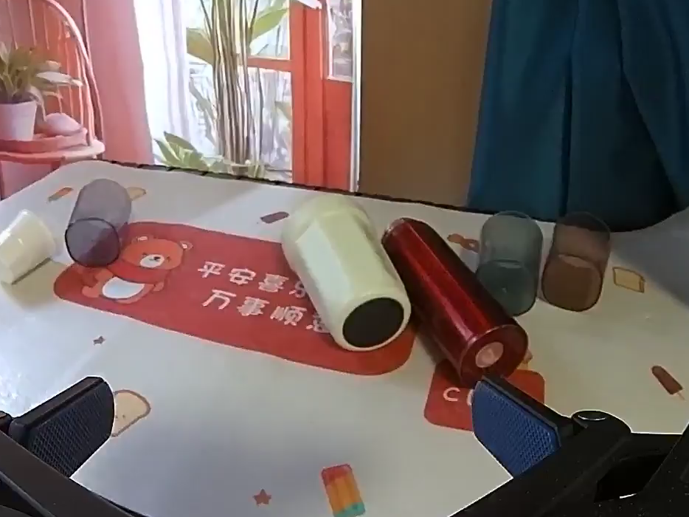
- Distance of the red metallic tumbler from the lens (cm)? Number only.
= 43.4
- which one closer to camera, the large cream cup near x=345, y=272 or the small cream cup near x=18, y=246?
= large cream cup
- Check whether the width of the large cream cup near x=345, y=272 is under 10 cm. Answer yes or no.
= yes
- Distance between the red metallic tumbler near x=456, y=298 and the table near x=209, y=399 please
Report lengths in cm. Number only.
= 21.4
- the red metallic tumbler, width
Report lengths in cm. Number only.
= 6.3
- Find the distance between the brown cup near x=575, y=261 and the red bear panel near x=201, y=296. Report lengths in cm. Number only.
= 36.4
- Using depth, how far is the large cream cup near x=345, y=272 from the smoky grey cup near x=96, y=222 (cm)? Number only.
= 28.9
